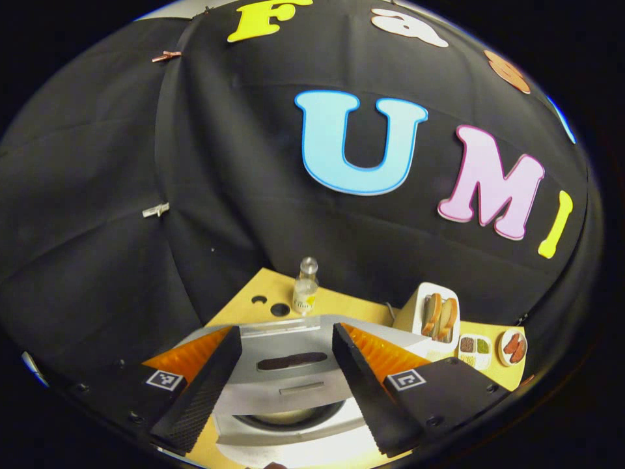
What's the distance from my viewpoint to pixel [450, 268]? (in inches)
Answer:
Around 21.3 inches.
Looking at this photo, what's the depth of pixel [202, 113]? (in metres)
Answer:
Around 0.478 metres.
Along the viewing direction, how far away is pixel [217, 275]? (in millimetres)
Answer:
Around 798 millimetres.
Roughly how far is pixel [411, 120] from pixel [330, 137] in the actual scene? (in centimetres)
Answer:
Around 21.7 centimetres.
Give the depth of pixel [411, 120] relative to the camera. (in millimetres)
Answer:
Around 395 millimetres.
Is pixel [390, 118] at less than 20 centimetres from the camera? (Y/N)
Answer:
N.
